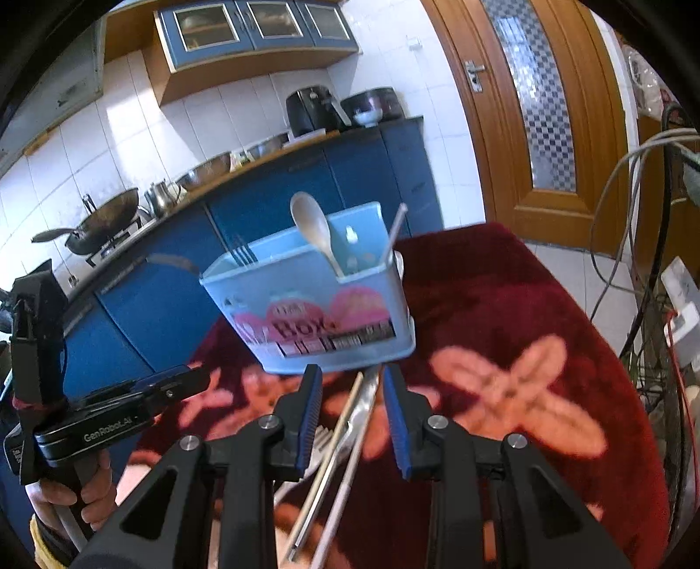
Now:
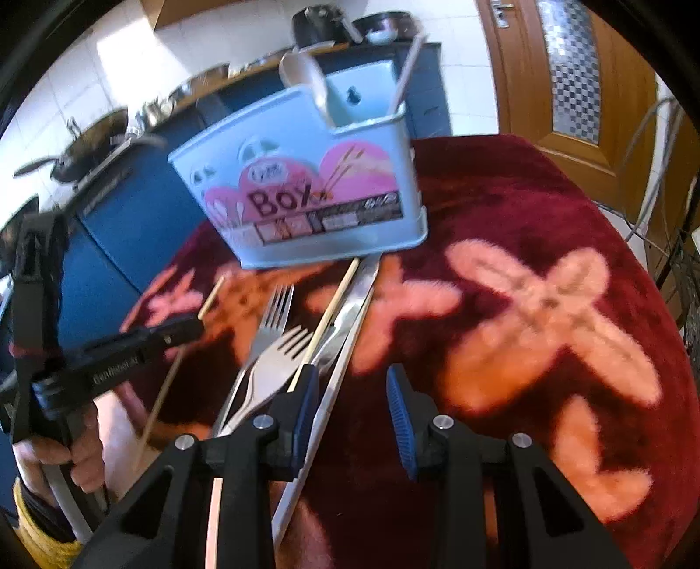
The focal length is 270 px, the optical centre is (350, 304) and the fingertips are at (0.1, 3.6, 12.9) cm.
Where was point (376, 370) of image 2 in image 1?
[381, 458]
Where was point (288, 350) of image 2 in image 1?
[316, 445]
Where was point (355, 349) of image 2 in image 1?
[364, 442]
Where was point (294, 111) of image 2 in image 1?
[309, 265]
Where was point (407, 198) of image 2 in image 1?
[398, 322]
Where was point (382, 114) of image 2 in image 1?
[376, 260]
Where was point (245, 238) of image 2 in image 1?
[269, 351]
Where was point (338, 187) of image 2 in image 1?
[345, 320]
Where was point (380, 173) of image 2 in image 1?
[376, 308]
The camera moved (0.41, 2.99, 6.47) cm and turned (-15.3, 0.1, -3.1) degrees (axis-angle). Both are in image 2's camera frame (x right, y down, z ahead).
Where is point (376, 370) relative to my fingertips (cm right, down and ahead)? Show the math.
Match in image 1: (381, 458)
Lens distortion: too large to triangulate
Depth ≈ 14.3 cm
Right of the camera = (x - centre x) · depth / focal length = (376 - 350) · 14.3 / 270 = 1.4 cm
Down from the camera = (y - centre y) · depth / focal length = (370 - 304) · 14.3 / 270 = 3.5 cm
From the fingertips = (right, down, depth) - fingertips = (1.4, 3.5, 14.3) - (0.1, 3.6, 12.9) = (1.3, -0.1, 1.4) cm
Between the fingers? maybe
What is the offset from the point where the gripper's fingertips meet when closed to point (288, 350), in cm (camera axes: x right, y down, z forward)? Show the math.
Match in image 1: (316, 445)
Lens distortion: too large to triangulate
Depth ≈ 16.1 cm
Right of the camera = (x - centre x) · depth / focal length = (288 - 350) · 16.1 / 270 = -3.7 cm
Down from the camera = (y - centre y) · depth / focal length = (350 - 304) · 16.1 / 270 = 2.7 cm
From the fingertips = (right, down, depth) - fingertips = (-3.7, 2.7, 16.1) - (0.1, 3.6, 12.9) = (-3.8, -0.9, 3.2) cm
Between the fingers? no
